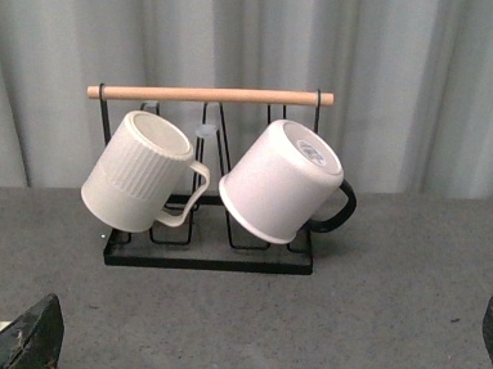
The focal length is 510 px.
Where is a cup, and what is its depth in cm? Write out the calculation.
Pixel: (147, 157)
Edge pixels: (118, 228), (179, 130)
Apparent size = √((179 - 118)² + (228 - 130)²) = 115 px
Physical size ≈ 11.4 cm
Distance from the camera = focal length × physical size / apparent size = 510 × 11.4 / 115 = 50.6 cm
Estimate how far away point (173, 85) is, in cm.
64.4
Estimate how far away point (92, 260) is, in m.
0.564
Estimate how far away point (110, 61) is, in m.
0.614
